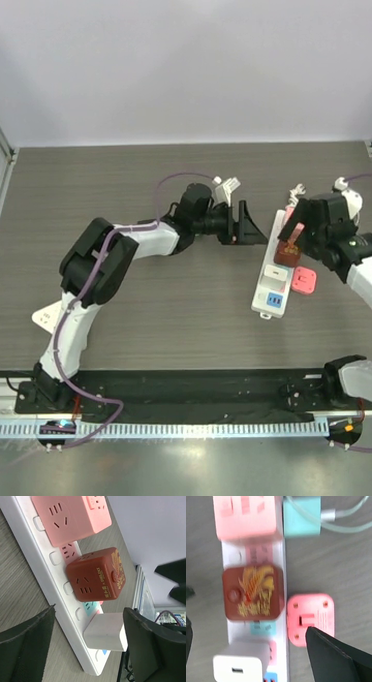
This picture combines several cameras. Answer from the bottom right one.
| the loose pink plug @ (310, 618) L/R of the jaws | right |
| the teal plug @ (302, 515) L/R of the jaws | right |
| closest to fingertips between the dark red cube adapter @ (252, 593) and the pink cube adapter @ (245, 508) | dark red cube adapter |
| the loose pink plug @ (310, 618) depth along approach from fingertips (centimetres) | 7 |
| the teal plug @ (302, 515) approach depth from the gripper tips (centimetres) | 14 |
